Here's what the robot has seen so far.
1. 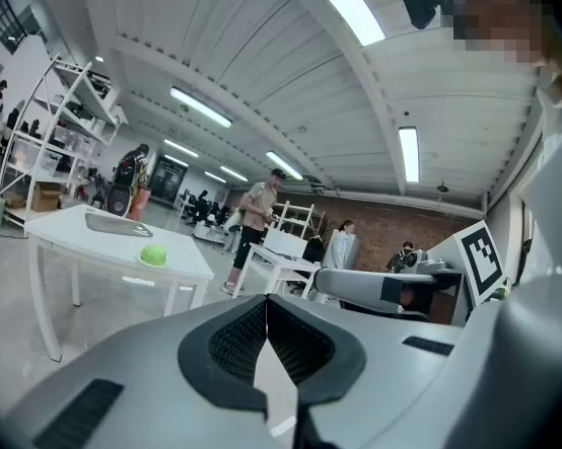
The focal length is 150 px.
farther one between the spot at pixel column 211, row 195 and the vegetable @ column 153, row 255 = spot at pixel column 211, row 195
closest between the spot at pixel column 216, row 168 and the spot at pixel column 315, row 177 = spot at pixel column 315, row 177
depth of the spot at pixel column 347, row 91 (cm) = 151
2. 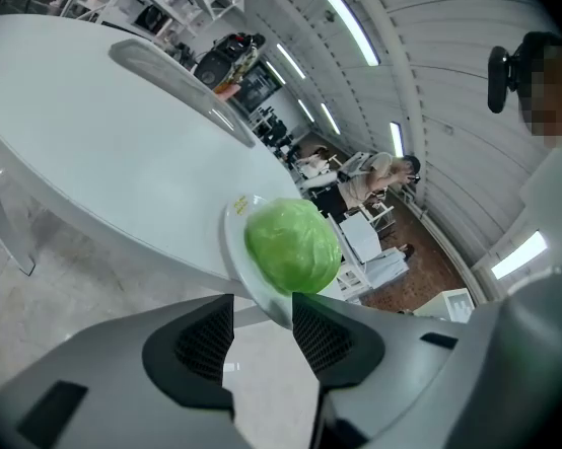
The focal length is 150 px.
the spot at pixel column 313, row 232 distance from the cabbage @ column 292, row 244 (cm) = 2
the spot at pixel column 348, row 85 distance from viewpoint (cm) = 273
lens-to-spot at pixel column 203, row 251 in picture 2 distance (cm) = 9
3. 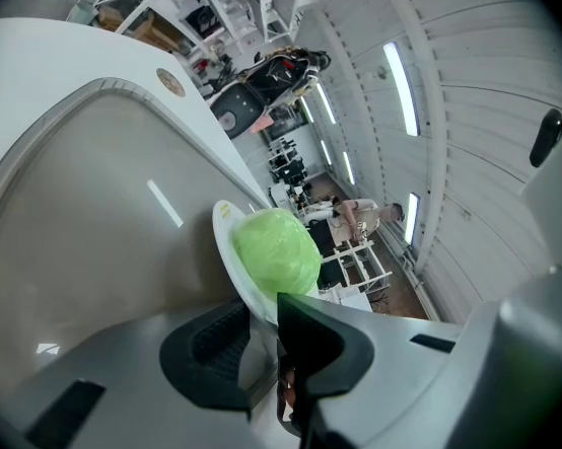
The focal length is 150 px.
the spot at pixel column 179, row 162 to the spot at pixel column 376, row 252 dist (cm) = 490
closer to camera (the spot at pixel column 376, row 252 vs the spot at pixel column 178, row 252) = spot at pixel column 178, row 252
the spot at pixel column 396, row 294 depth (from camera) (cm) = 311
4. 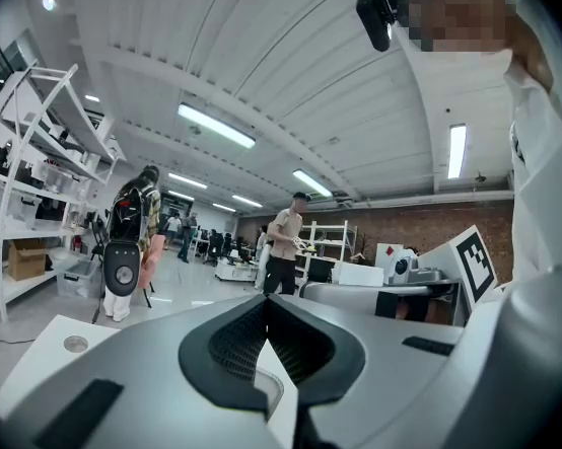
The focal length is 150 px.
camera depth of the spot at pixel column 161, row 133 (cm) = 250
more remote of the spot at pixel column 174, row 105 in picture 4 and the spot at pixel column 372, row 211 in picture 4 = spot at pixel column 372, row 211 in picture 4
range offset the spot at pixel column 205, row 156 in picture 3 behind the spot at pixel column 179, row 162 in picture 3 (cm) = 5
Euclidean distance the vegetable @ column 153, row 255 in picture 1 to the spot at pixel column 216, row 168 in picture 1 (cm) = 602
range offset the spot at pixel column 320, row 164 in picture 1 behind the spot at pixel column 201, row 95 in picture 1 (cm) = 156
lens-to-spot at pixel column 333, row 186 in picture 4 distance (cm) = 393
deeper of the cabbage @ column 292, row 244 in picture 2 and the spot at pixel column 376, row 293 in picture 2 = spot at pixel column 376, row 293 in picture 2
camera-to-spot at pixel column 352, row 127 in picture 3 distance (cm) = 384
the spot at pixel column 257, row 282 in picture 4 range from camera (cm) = 358
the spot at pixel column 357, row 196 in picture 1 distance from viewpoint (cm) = 364
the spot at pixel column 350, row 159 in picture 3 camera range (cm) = 493
